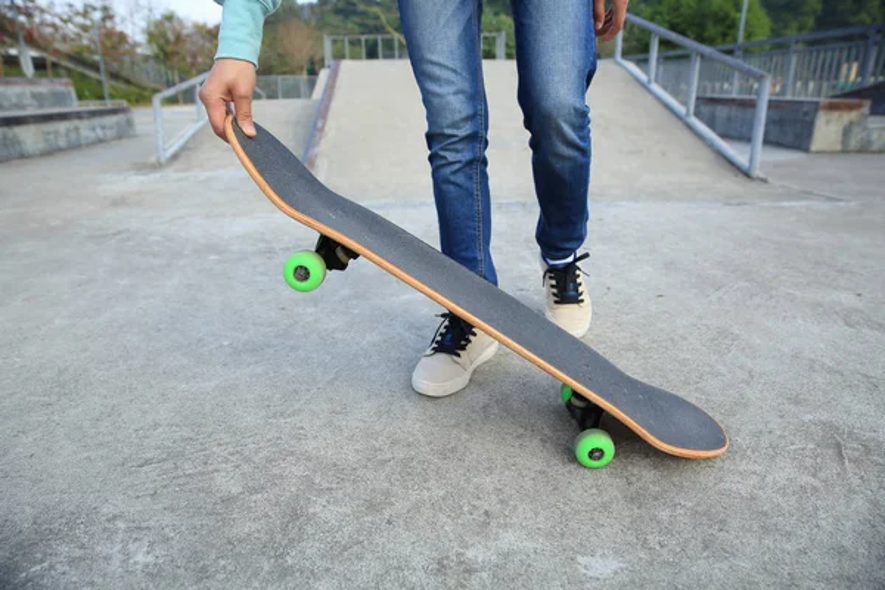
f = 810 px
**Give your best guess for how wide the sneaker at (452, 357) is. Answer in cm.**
roughly 8.4 cm

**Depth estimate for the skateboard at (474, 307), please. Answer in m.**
roughly 1.131 m

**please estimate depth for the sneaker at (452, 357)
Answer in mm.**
roughly 1319 mm

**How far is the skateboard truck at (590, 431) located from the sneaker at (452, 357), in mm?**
roughly 283 mm

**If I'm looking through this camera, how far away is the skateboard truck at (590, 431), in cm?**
roughly 113.2 cm

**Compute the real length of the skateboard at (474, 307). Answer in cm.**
roughly 82.9 cm

